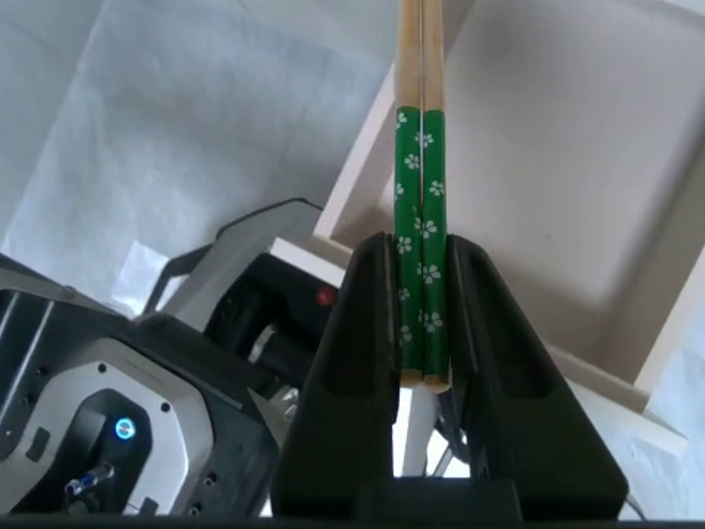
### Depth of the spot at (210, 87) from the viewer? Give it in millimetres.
1066 millimeters

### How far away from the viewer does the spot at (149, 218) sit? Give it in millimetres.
1116 millimeters

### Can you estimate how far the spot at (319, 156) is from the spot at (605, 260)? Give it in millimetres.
621 millimeters

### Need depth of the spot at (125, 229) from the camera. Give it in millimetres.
1135 millimeters

